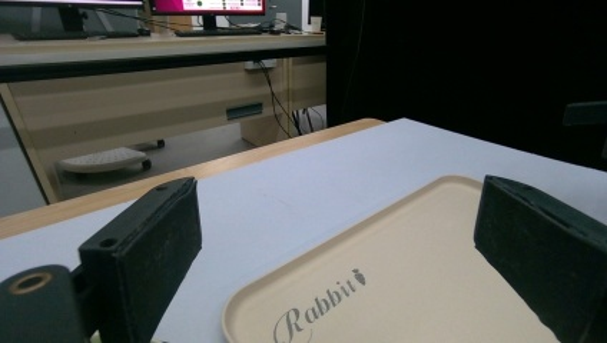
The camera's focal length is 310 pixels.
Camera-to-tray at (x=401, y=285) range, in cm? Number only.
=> 27.7
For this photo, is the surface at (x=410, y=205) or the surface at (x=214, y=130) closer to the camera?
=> surface at (x=410, y=205)
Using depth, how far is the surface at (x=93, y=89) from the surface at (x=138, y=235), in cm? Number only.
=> 136.0
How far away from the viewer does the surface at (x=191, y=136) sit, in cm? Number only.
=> 219.1
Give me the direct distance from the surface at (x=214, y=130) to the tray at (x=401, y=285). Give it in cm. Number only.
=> 219.5
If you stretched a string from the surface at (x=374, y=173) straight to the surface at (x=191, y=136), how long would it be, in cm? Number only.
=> 195.5
